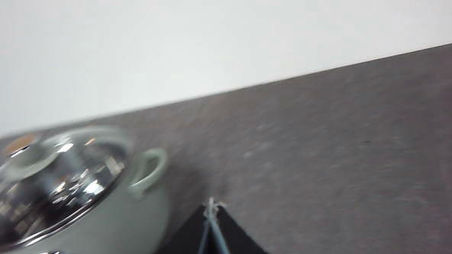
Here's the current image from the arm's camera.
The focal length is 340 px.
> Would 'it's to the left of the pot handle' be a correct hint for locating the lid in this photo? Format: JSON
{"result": "yes"}
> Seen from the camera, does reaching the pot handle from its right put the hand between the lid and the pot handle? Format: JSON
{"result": "no"}
